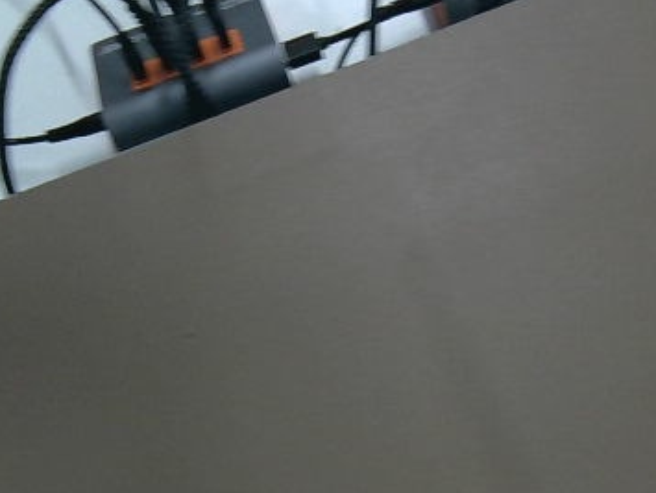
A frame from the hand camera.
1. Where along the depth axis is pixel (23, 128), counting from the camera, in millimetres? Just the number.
464
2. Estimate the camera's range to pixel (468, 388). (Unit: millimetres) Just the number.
304
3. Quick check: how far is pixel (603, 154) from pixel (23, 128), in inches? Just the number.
11.9
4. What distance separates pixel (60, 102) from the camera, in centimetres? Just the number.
46.6
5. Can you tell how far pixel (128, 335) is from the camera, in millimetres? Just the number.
323
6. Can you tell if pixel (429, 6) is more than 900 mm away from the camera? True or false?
false
